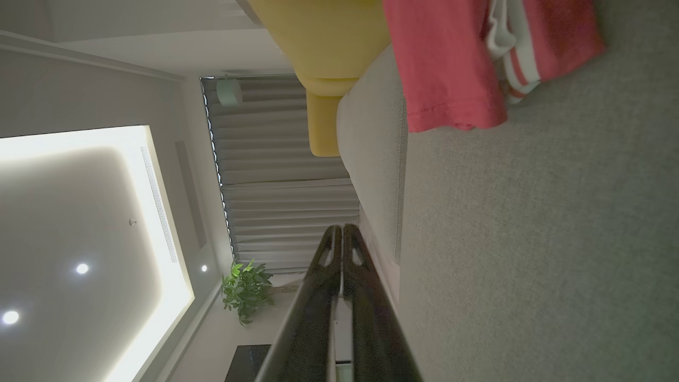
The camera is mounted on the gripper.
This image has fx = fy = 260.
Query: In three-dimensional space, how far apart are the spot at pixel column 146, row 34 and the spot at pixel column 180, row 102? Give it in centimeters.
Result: 205.5
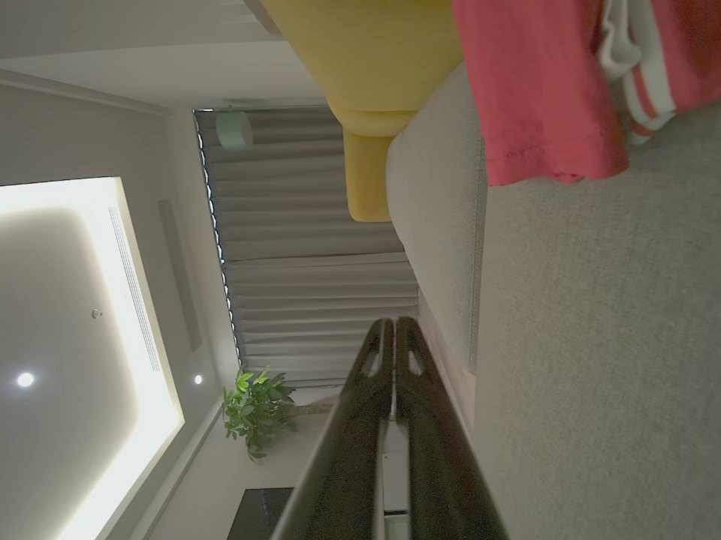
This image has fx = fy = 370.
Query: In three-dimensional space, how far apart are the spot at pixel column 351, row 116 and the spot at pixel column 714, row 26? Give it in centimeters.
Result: 164.4
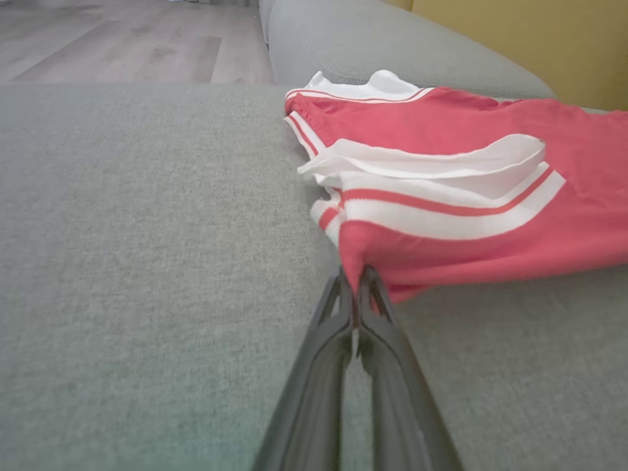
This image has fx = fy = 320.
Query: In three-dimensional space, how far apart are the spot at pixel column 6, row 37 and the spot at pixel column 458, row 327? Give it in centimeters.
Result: 252.2
